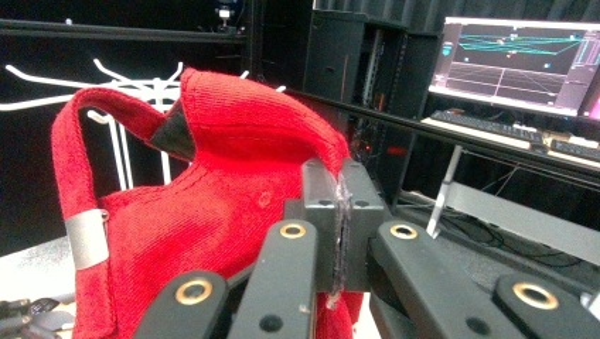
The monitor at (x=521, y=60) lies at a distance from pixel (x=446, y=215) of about 1.11 metres.
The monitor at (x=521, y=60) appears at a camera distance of 1.31 metres.
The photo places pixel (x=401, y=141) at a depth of 1.81 metres.
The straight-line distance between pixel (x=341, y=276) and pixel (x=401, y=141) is 1.83 metres.
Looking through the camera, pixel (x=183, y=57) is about 1.29 metres away.
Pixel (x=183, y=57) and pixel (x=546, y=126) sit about 1.65 metres from each other.
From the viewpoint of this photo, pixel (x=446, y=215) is 2.10 metres away.
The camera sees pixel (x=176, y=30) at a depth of 1.25 metres.
